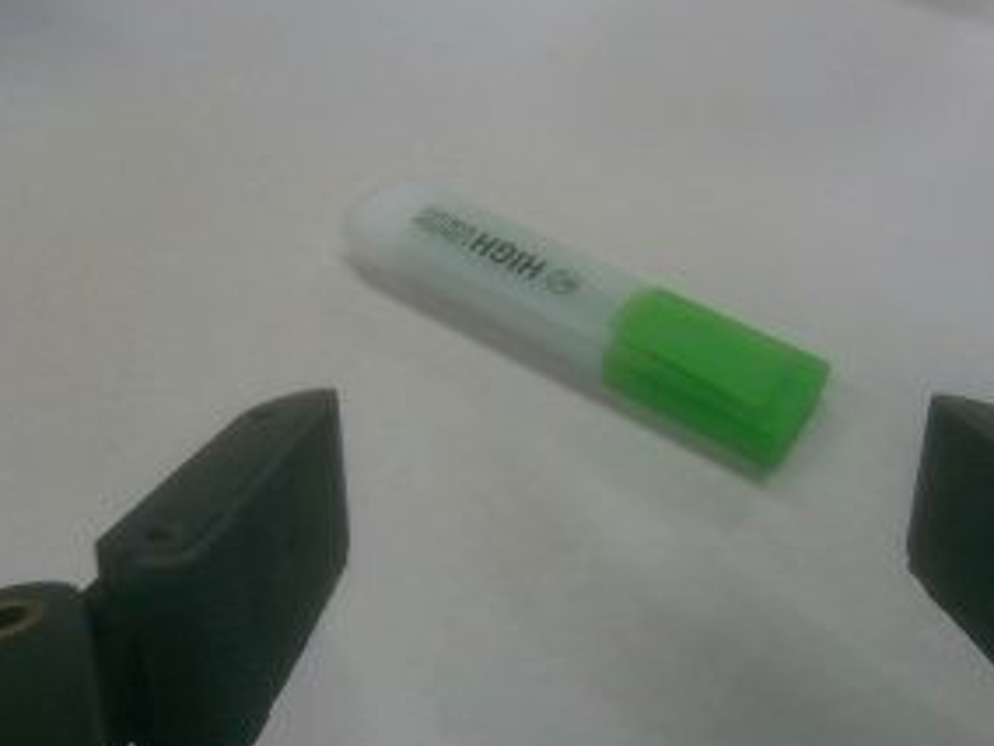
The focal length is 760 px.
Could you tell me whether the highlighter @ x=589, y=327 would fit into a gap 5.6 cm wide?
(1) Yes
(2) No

1

